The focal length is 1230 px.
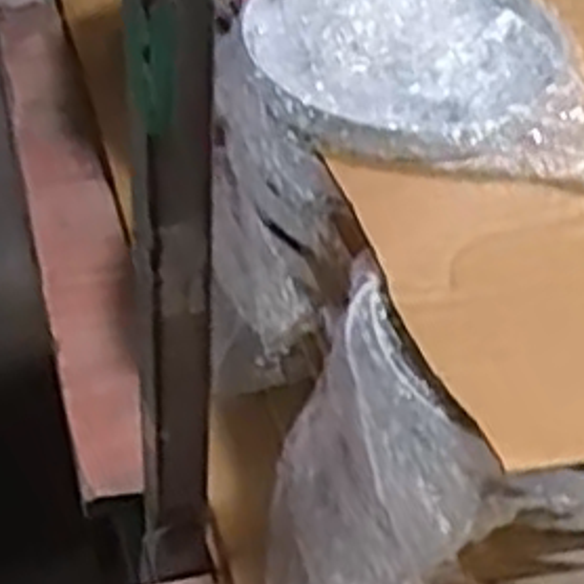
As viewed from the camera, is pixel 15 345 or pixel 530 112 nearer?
pixel 530 112

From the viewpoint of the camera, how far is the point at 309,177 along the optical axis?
1.587 ft

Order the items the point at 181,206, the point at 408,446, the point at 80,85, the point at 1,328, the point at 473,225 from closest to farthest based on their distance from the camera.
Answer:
the point at 181,206 < the point at 408,446 < the point at 473,225 < the point at 80,85 < the point at 1,328

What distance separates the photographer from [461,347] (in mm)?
416

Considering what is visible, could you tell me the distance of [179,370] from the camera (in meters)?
0.415

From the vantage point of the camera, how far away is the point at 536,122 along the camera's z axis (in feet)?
1.539

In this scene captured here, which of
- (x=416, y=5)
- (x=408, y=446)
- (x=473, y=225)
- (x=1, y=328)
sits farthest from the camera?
(x=1, y=328)

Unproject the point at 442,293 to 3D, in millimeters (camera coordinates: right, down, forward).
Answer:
(53, 0, 434)

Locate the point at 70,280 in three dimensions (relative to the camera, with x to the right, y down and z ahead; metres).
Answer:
(-0.113, -0.006, 0.626)

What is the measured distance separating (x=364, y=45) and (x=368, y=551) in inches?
8.11

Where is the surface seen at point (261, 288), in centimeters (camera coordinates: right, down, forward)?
(-1.3, -0.1, 53.4)

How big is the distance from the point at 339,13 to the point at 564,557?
0.246 meters

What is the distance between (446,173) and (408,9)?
0.325ft

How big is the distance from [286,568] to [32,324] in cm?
83.7

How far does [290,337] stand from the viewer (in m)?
0.527

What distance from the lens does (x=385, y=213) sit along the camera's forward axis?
458mm

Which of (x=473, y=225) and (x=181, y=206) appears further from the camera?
(x=473, y=225)

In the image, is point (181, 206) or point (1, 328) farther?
point (1, 328)

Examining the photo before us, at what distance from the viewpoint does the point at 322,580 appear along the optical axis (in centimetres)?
47.8

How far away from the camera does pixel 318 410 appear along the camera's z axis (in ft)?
1.601

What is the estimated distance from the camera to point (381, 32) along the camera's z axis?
518 millimetres

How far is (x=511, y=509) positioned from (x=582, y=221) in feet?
0.439

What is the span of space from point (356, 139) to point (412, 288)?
0.069 m
